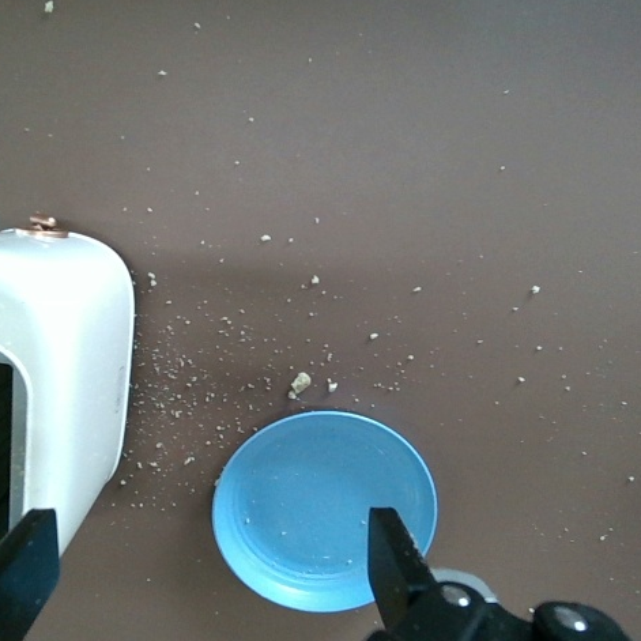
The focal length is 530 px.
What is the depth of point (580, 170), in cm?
41.9
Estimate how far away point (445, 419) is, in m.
0.466
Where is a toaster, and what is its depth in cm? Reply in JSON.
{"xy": [21, 310], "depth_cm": 28.6}
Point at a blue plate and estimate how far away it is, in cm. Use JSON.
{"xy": [296, 494], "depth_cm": 47.9}
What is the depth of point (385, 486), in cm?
47.0
